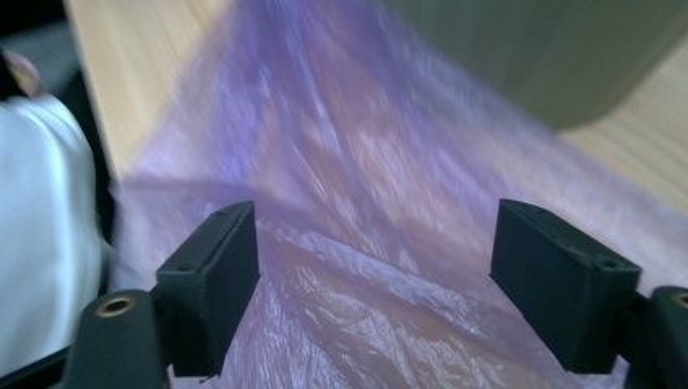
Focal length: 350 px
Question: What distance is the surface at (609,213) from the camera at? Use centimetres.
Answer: 16.1 centimetres.

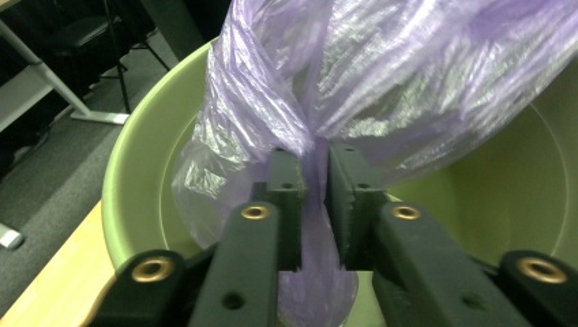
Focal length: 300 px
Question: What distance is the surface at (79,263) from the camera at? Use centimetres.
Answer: 35.0 centimetres.

